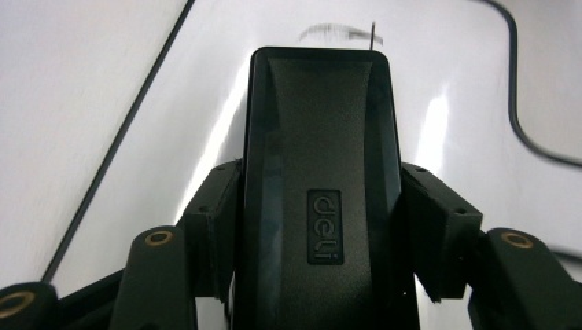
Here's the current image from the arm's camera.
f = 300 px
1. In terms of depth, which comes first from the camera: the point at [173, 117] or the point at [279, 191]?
point at [279, 191]
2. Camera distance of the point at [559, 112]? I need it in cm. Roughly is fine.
14
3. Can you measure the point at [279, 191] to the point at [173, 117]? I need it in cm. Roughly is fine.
8
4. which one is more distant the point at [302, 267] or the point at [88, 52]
point at [88, 52]
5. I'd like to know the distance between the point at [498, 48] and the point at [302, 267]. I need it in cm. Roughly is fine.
15
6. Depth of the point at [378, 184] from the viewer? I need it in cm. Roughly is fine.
8
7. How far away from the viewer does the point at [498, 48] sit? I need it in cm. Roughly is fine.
15
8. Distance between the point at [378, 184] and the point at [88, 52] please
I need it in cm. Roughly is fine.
15
